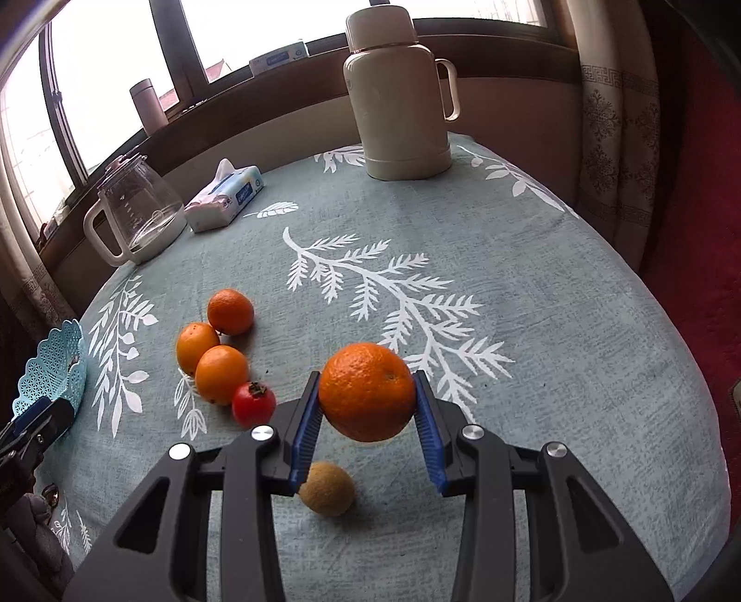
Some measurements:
Question: A robot must accept the correct claim about distance to the camera. Which does it accept: the orange at (x=366, y=391) is nearer or the tomato at (x=253, y=404) is nearer?
Answer: The orange is nearer.

Question: If the camera may only move in a straight line, which of the tomato at (x=253, y=404) or the orange at (x=366, y=391) is the shorter trip to bump?
Answer: The orange.

Question: Along the image's horizontal, which way should someone push the orange at (x=366, y=391) to move it toward the tomato at (x=253, y=404), right or left?
Answer: Left.

Question: Suppose a tracker confused the two and placed the orange at (x=366, y=391) at the tomato at (x=253, y=404)'s location. In the image, is its error toward the right or left?
Answer: Left.

